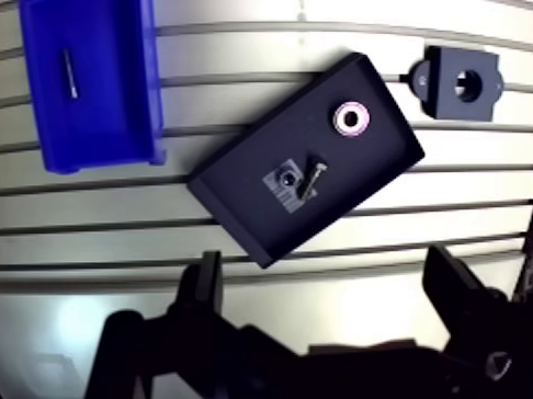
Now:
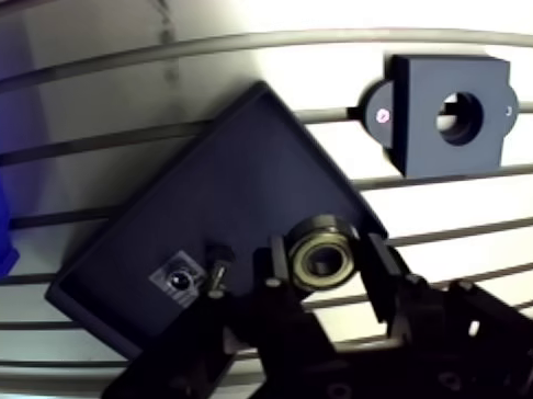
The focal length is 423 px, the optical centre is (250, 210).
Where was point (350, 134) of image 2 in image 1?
[401, 91]
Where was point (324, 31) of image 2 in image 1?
[391, 27]
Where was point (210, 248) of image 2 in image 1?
[310, 158]
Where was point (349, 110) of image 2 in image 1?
[401, 76]
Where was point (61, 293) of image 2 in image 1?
[201, 184]
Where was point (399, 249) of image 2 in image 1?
[426, 174]
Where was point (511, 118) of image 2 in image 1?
[499, 91]
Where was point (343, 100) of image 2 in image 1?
[397, 70]
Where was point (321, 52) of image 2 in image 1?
[390, 39]
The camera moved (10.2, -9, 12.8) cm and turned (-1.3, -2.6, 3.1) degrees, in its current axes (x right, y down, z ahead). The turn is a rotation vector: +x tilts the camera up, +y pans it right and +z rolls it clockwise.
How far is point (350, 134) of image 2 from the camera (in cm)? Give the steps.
Same point in image 1: (401, 91)
Lens distortion: too large to triangulate
Depth by eye: about 26.1 cm
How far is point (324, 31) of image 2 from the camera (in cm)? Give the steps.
Same point in image 1: (391, 27)
Lens distortion: too large to triangulate
Depth by eye: about 23.5 cm
